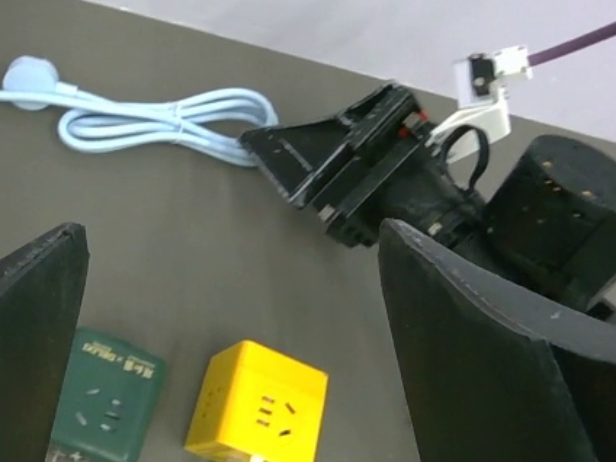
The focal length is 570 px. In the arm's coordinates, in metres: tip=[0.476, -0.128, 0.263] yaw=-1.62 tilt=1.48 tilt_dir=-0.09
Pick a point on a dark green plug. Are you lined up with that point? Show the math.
Dark green plug: at (111, 390)
Going straight down, the gripper lands at: (91, 385)
Gap right in the image ~ 0.010 m
Gap up in the image ~ -0.002 m
Image right, in the arm's axes = (cos(yaw), sin(yaw)) = (cos(-1.62), sin(-1.62)) = (-0.049, -0.999)
Image up, in the arm's axes = (-sin(yaw), cos(yaw)) = (0.999, -0.049)
Move = gap right * image right + gap up * image up = 0.010 * (-0.049, -0.999) + (-0.002) * (0.999, -0.049) = (-0.002, -0.010) m
New position = tip + move = (0.476, -0.128) + (-0.002, -0.010) = (0.474, -0.138) m
Distance to move = sqrt((-0.002)**2 + (-0.010)**2) = 0.010 m
Lined up (within 0.02 m)? 0.010 < 0.02, so yes
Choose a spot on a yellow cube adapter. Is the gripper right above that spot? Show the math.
Yellow cube adapter: at (256, 422)
Going straight down, the gripper lands at: (91, 385)
Gap right in the image ~ 0.092 m
Gap up in the image ~ -0.011 m
Image right, in the arm's axes = (cos(yaw), sin(yaw)) = (cos(-1.62), sin(-1.62)) = (-0.049, -0.999)
Image up, in the arm's axes = (-sin(yaw), cos(yaw)) = (0.999, -0.049)
Move = gap right * image right + gap up * image up = 0.092 * (-0.049, -0.999) + (-0.011) * (0.999, -0.049) = (-0.015, -0.091) m
New position = tip + move = (0.476, -0.128) + (-0.015, -0.091) = (0.461, -0.219) m
Distance to move = sqrt((-0.015)**2 + (-0.091)**2) = 0.092 m
Lined up (within 0.02 m)? 0.092 >= 0.02, so no
